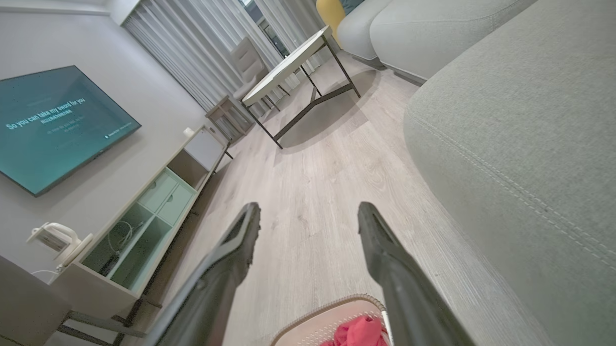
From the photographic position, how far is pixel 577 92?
23.5 centimetres

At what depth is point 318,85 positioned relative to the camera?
278.7 cm

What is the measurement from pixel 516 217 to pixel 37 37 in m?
3.91

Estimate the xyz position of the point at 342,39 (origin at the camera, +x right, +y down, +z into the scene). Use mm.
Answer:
(316, -1224, 2240)

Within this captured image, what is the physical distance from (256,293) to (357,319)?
56.3 cm

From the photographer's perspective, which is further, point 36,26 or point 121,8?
point 121,8

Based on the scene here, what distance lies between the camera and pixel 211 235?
1678 mm

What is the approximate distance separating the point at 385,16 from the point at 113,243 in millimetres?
2102

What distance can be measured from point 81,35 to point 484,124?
4255 mm

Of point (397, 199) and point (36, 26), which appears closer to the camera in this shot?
point (397, 199)

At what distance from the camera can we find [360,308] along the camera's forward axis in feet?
1.62

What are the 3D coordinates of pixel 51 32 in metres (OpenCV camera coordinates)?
(-2.793, -1.529, 2.543)

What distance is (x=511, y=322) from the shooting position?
16.90 inches

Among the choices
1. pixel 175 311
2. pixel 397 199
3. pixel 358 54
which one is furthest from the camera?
pixel 358 54

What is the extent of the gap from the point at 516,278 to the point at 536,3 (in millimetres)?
442

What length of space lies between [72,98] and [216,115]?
1.73m

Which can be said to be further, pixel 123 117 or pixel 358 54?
pixel 123 117

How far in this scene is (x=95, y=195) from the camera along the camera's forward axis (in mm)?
2007

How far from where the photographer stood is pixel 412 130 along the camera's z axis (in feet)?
1.49

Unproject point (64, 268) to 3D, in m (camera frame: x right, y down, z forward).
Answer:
(-1.296, 0.507, 1.282)

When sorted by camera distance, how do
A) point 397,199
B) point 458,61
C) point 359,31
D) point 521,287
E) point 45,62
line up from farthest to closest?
1. point 45,62
2. point 359,31
3. point 397,199
4. point 458,61
5. point 521,287

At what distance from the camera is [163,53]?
390.2 centimetres

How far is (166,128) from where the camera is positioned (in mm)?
3179
